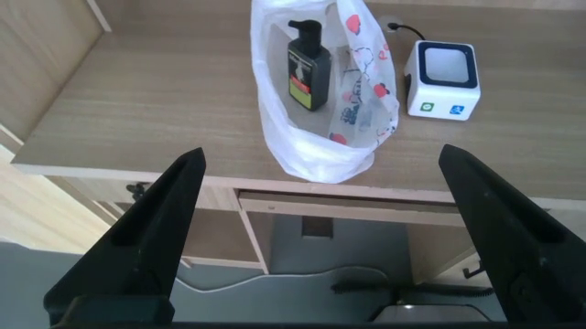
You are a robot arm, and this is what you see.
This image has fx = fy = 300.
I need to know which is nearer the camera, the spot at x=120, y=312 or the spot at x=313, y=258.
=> The spot at x=120, y=312 is nearer.
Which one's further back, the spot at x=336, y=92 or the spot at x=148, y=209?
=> The spot at x=336, y=92 is farther.
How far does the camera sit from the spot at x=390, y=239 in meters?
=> The depth is 1.130 metres.
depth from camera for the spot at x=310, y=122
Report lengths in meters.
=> About 0.484 metres.
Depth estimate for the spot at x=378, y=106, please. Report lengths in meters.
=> That's 0.465 metres.
